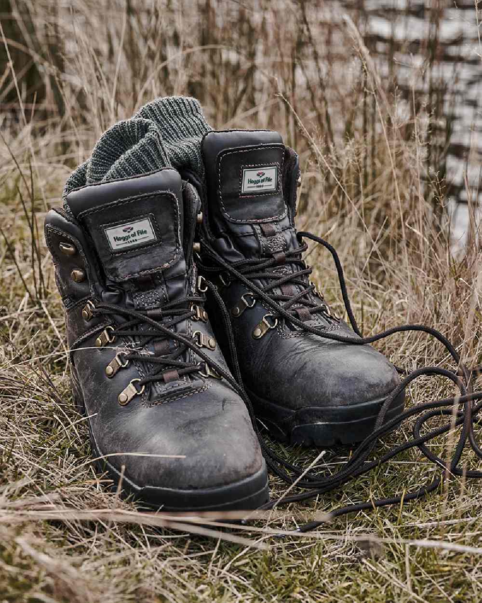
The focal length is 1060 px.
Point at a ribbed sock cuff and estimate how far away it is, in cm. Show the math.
Position in the image: (122, 154)
Edge pixels: (65, 183), (159, 135)
Span in pixels = √((159 − 65)² + (183 − 135)²) = 106 px
Actual span ≈ 8.1 cm
Depth = focal length × actual span ÷ span in pixels = 1060 × 8.1 ÷ 106 = 81.0 cm
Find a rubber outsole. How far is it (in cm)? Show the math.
Position in the image: (182, 497)
Edge pixels: (94, 457), (262, 504)
Span in pixels = √((262 − 94)² + (504 − 457)²) = 174 px
Actual span ≈ 11.5 cm
Depth = focal length × actual span ÷ span in pixels = 1060 × 11.5 ÷ 174 = 70.1 cm
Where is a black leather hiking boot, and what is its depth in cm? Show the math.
Position in the image: (151, 349)
Edge pixels: (103, 183), (199, 508)
Span in pixels = √((199 − 103)² + (508 − 183)²) = 339 px
Actual span ≈ 24.6 cm
Depth = focal length × actual span ÷ span in pixels = 1060 × 24.6 ÷ 339 = 76.9 cm
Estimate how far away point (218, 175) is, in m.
0.84
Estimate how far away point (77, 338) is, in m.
0.81
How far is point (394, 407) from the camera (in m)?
0.78
